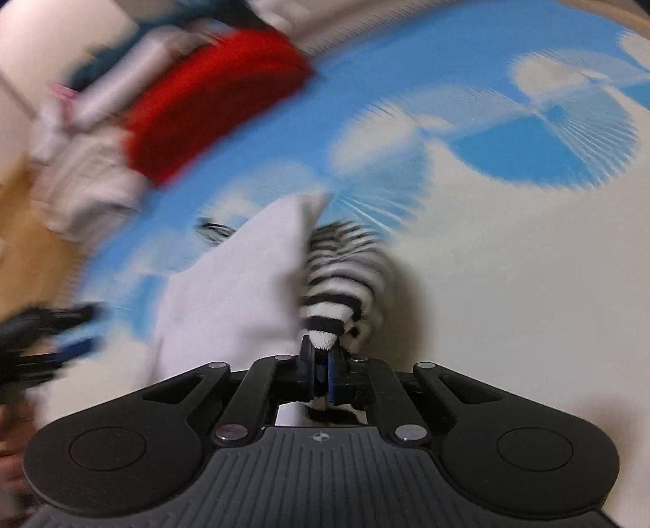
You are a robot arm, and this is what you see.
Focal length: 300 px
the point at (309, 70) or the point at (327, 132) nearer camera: The point at (327, 132)
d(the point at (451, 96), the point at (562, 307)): 34.3 centimetres
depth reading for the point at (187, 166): 79.7 centimetres
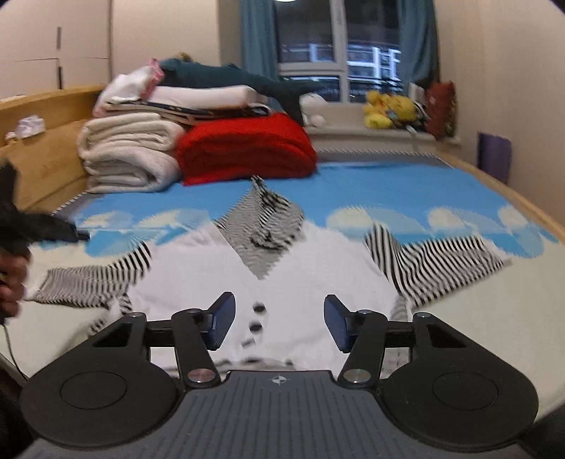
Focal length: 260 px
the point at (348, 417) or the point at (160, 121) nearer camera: The point at (348, 417)
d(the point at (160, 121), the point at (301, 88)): 63.1 centimetres
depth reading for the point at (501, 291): 38.5 centimetres
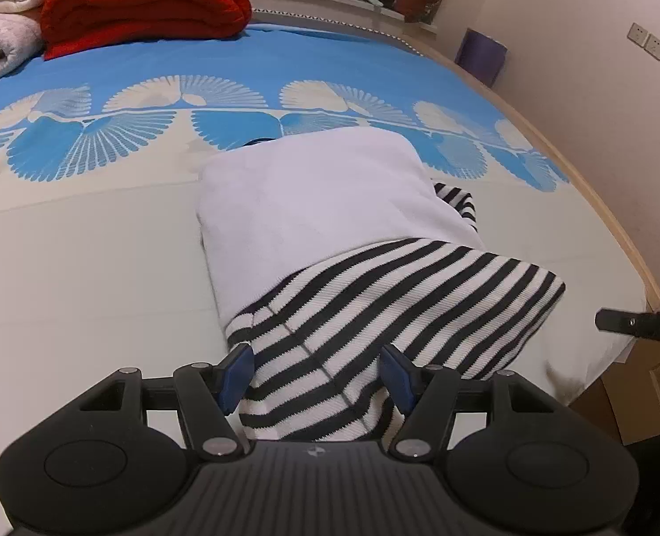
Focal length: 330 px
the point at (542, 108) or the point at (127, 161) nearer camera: The point at (127, 161)
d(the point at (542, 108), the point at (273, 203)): 140.2 centimetres
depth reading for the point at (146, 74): 47.7 centimetres
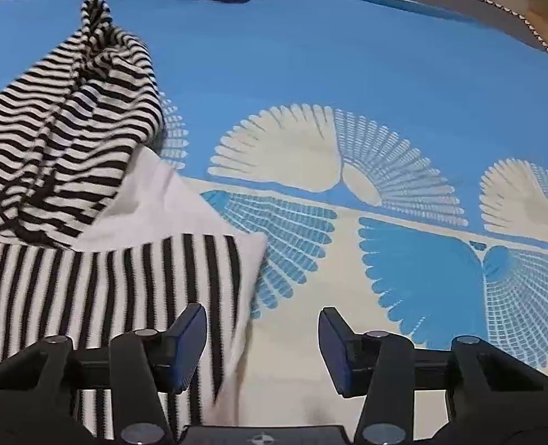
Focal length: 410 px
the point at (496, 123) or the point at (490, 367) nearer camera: The point at (490, 367)
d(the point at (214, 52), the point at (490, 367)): 54.1 centimetres
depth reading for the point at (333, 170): 41.7 centimetres
